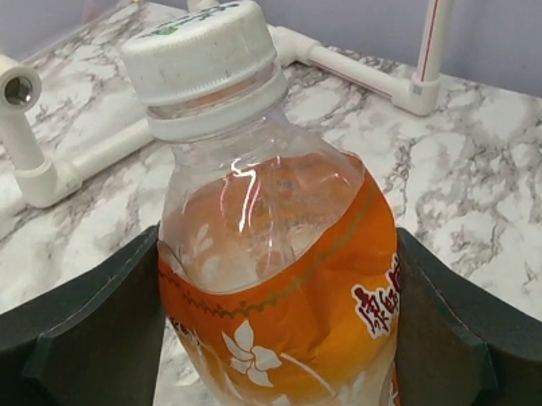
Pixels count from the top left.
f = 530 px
How far is the spot at pixel <351, 45> from me, looking through this camera in mm? 765 millimeters
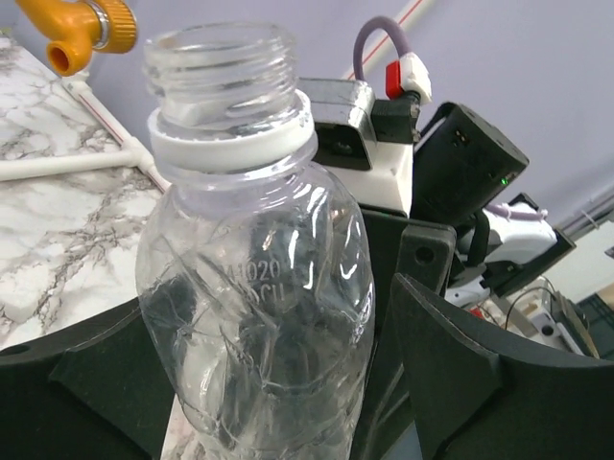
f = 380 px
How far is the spot at pixel <564, 57> from me, looking through this camera in mm? 617 millimeters
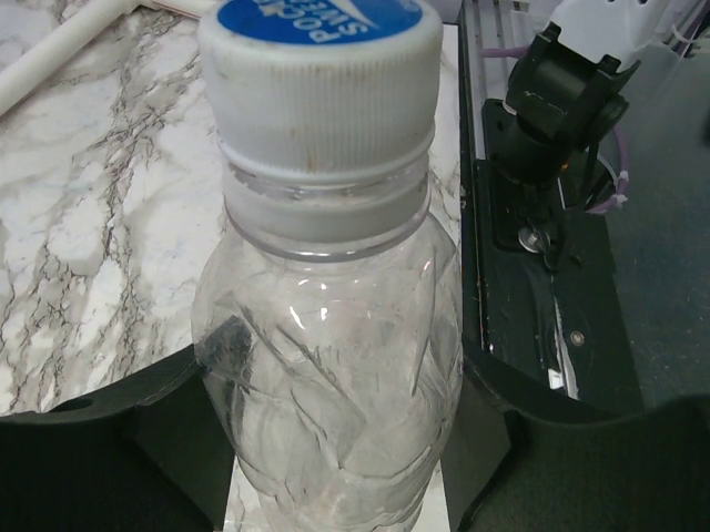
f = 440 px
How far is the spot at pixel <166, 430> from me, looking through this camera in mm? 83 millimeters
